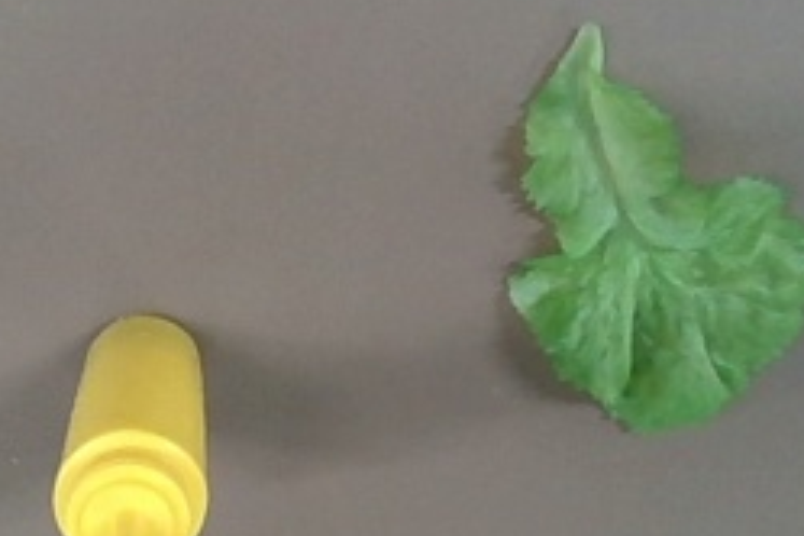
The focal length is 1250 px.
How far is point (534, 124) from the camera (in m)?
0.497
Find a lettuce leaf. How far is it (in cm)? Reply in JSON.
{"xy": [676, 288], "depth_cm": 51.2}
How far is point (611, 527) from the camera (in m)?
0.550
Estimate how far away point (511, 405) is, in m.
0.534
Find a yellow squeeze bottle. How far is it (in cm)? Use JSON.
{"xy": [134, 476], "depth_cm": 37.5}
